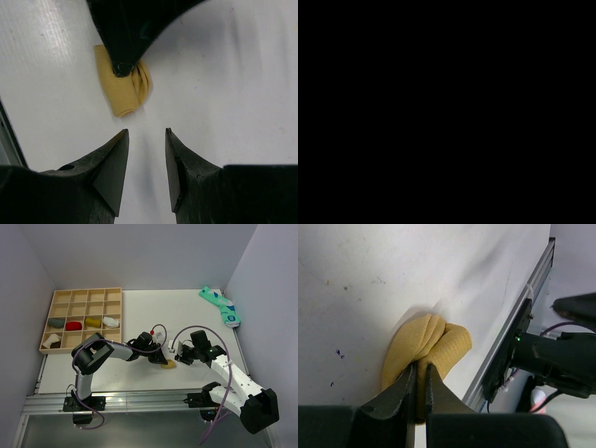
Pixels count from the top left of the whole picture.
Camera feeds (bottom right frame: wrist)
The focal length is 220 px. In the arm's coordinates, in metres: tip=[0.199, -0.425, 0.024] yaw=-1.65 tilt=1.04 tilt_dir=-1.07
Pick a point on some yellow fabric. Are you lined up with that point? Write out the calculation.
Yellow fabric: pixel (430, 344)
Going straight down, the gripper lands at: (405, 361)
Error right in the picture ≈ 0.004 m
Error up in the picture ≈ 0.017 m
Picture right, in the arm's axes = (cos(yaw), sin(yaw)) = (cos(-1.65), sin(-1.65)) = (-0.079, -0.997)
Picture up, in the arm's axes = (-sin(yaw), cos(yaw)) = (0.997, -0.079)
Move = error right × picture right + error up × picture up = 0.004 × (-0.079, -0.997) + 0.017 × (0.997, -0.079) = (0.017, -0.005) m
New position = tip + move = (0.199, -0.425) + (0.017, -0.005) = (0.216, -0.430) m
Length of the move = √(0.017² + (-0.005)²) = 0.018 m
Lined up (within 0.02 m)? 0.018 < 0.02, so yes
